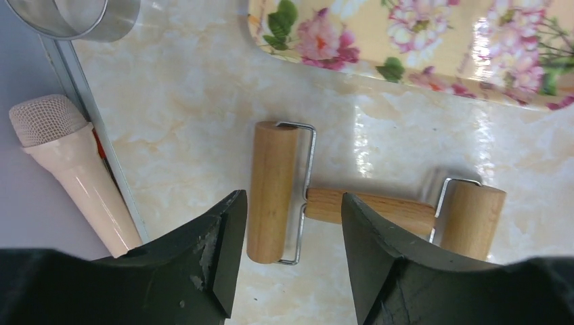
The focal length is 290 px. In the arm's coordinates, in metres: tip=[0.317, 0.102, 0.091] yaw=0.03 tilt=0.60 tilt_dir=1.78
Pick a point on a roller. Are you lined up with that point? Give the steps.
Roller: at (396, 209)
Where the gripper would land if lowered vertically: (304, 159)
Offset right in the picture ~ 0.067 m
Offset up in the picture ~ -0.029 m
Picture right, in the arm's axes = (cos(yaw), sin(yaw)) = (cos(0.03), sin(0.03)) = (1.000, 0.030)
Picture up, in the arm's axes = (-sin(yaw), cos(yaw)) = (-0.030, 1.000)
Move = offset right * picture right + offset up * picture up = 0.067 * (1.000, 0.030) + (-0.029) * (-0.030, 1.000) = (0.068, -0.027) m
Target = tip + move = (0.317, 0.102) + (0.068, -0.027) = (0.385, 0.075) m
Length of the move = sqrt(0.068**2 + (-0.027)**2) = 0.073 m
Lined up (within 0.02 m)? 0.073 >= 0.02, so no
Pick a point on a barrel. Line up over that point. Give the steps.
Barrel: at (272, 189)
Where the gripper would land if lowered vertically: (304, 159)
Offset right in the picture ~ -0.019 m
Offset up in the picture ~ -0.014 m
Picture right, in the arm's axes = (cos(yaw), sin(yaw)) = (cos(0.03), sin(0.03)) = (1.000, 0.030)
Picture up, in the arm's axes = (-sin(yaw), cos(yaw)) = (-0.030, 1.000)
Move = offset right * picture right + offset up * picture up = -0.019 * (1.000, 0.030) + (-0.014) * (-0.030, 1.000) = (-0.019, -0.015) m
Target = tip + move = (0.317, 0.102) + (-0.019, -0.015) = (0.298, 0.087) m
Length of the move = sqrt((-0.019)**2 + (-0.015)**2) = 0.024 m
Lined up already (within 0.02 m)? 0.024 >= 0.02, so no
